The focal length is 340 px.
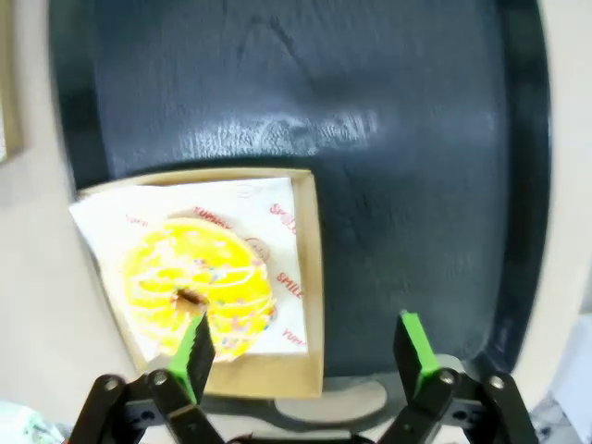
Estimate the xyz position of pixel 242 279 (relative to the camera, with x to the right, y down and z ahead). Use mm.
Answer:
(-28, 26, 173)

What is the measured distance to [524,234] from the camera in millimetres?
179

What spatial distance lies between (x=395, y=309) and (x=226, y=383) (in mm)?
125

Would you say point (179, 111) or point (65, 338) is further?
point (65, 338)

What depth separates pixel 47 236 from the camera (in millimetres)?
219

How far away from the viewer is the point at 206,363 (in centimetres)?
12.2

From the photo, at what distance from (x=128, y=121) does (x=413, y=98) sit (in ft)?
0.55

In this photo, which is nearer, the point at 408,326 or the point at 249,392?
the point at 408,326

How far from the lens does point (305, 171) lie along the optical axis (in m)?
0.18

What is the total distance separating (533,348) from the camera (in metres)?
0.23

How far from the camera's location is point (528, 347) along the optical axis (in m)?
0.23

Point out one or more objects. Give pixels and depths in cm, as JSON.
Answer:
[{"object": "yellow donut", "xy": [199, 278], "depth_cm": 17.3}]

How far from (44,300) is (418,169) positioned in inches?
12.75

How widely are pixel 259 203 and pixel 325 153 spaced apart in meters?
0.05

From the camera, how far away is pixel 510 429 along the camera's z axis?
63 millimetres

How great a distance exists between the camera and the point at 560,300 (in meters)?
0.21

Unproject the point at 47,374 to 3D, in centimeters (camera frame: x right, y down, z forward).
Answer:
(-28.5, 16.4, 28.1)

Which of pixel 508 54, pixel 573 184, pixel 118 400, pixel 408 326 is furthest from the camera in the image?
pixel 573 184
